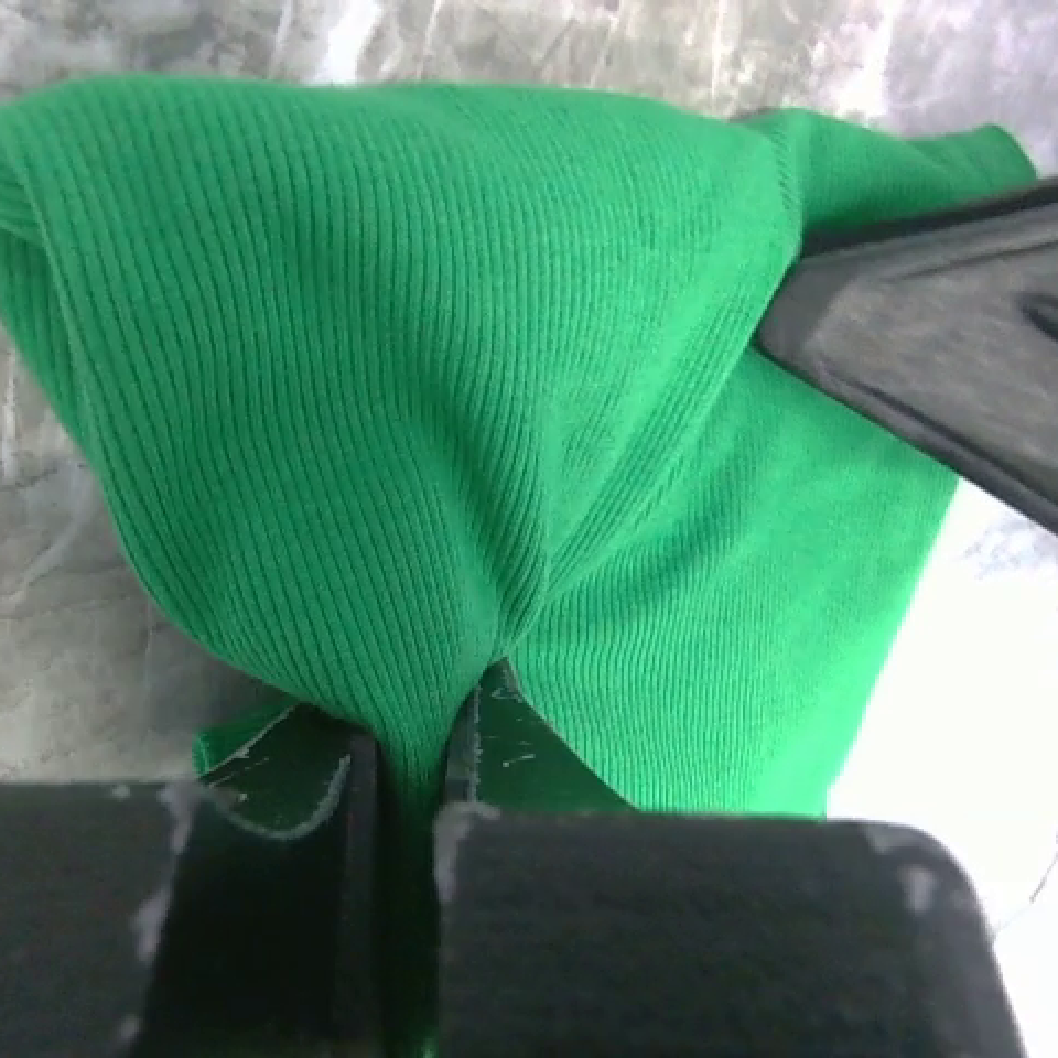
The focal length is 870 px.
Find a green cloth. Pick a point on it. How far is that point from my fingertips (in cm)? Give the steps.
Where the fingertips would meet: pixel (436, 637), depth ≈ 14.9 cm
Green cloth: pixel (417, 402), depth ≈ 9.8 cm
Ahead = object depth - fingertip depth = 9.8 - 14.9 = -5.1 cm
Right of the fingertips ≈ 0.0 cm
Down from the fingertips ≈ -3.3 cm
Total distance = √(ahead² + right² + down²) = √((-5.1)² + 0.0² + (-3.3)²) = 6.1 cm
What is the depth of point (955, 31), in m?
0.17
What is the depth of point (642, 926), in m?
0.03
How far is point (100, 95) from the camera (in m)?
0.08
